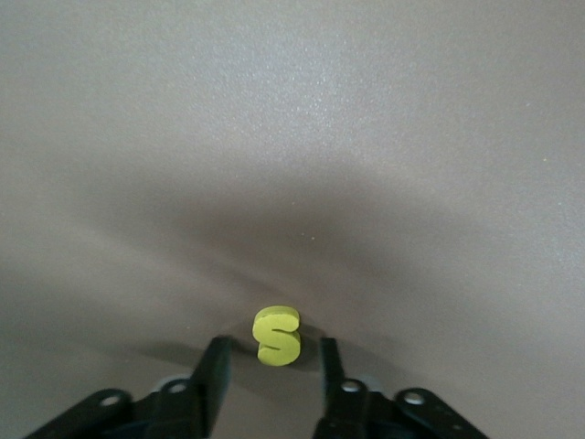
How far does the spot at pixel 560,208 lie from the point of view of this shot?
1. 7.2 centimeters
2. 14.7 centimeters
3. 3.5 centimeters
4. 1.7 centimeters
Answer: 2
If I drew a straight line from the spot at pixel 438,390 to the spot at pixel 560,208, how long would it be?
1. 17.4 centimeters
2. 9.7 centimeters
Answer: 2
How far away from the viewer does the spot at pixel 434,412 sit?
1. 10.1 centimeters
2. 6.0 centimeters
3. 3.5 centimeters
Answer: 1
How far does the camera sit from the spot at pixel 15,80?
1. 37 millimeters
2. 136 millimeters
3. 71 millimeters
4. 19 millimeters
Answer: 2
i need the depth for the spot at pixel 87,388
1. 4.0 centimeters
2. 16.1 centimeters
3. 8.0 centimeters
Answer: 2
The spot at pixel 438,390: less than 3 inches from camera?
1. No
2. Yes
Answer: 1
